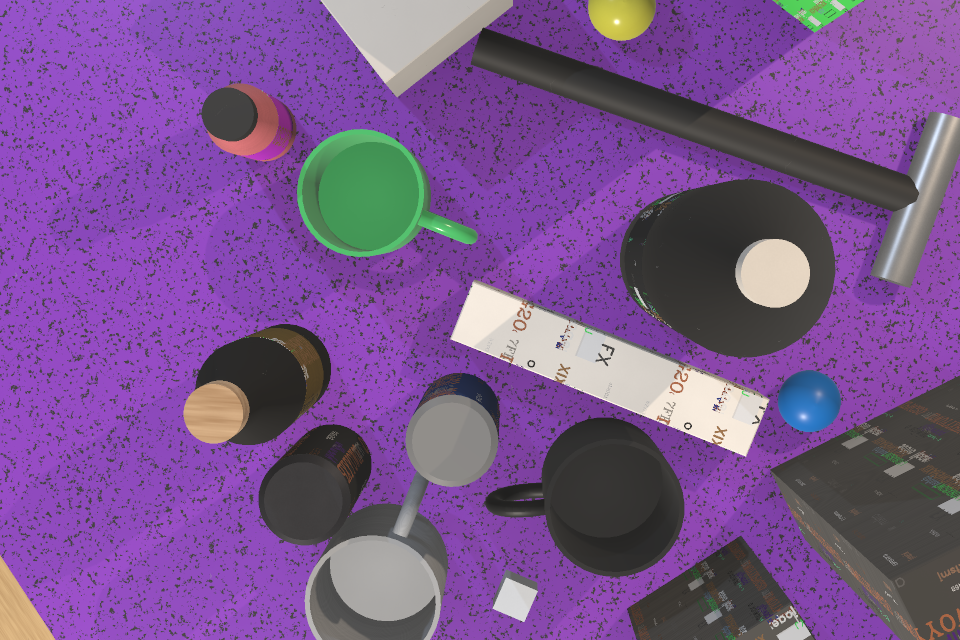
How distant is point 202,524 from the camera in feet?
3.107

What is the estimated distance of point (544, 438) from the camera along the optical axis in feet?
3.079

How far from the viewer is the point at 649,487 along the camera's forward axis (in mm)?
935

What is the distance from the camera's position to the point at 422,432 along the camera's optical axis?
80.5 cm

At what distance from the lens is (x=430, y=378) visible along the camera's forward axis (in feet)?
3.077

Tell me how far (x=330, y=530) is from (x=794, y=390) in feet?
1.012

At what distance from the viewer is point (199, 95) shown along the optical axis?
0.929 meters

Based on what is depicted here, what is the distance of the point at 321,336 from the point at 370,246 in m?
0.068

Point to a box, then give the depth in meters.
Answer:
(610, 367), 0.890 meters

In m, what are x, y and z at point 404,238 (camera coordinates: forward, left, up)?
(0.855, 0.046, 0.049)

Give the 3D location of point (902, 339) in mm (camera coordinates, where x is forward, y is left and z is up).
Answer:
(929, -277, -13)

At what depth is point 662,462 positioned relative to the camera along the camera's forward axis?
83.9 centimetres

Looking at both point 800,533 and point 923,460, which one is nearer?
point 923,460

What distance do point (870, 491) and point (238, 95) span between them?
418mm

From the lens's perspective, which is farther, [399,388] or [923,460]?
[399,388]

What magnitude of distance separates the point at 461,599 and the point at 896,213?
38.0 centimetres

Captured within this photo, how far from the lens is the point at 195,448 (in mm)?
944

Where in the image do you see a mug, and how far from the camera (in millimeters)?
(602, 498), 936 millimeters
